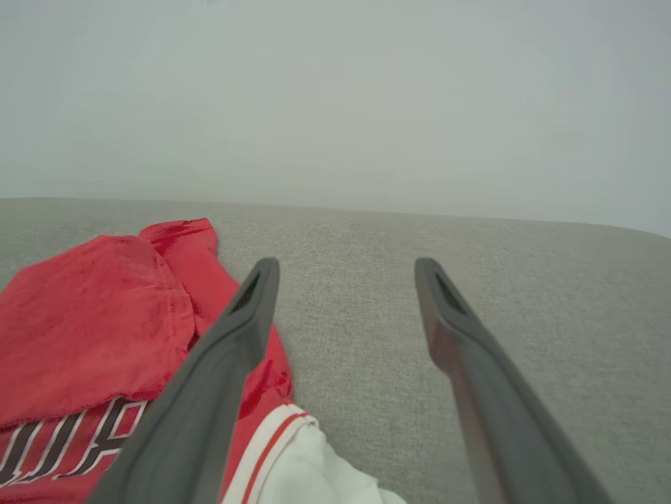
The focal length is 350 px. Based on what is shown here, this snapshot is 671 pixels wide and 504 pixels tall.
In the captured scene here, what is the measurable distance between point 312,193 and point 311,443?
0.506 meters

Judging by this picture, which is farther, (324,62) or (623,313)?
(324,62)

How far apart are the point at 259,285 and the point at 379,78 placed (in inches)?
19.62

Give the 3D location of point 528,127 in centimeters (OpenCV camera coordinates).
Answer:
(29.0, -18.7, 50.2)

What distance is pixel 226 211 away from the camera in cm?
44.7

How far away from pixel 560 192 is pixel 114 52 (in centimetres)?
76.9

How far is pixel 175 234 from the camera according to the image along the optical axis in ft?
1.158

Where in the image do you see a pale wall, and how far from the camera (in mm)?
[343,106], 536 mm

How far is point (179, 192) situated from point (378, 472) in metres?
0.642

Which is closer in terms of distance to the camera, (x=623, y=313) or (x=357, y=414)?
(x=357, y=414)

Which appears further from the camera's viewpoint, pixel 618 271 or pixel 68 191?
pixel 68 191

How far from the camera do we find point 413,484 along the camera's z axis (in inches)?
6.69

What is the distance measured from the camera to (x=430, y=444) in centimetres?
18.5

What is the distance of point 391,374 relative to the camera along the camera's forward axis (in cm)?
21.9

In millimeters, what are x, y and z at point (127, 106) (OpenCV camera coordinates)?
(-370, -259, 605)

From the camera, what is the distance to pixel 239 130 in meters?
0.589

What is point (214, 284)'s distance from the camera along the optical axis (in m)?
0.277

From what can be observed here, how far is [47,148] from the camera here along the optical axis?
685 mm
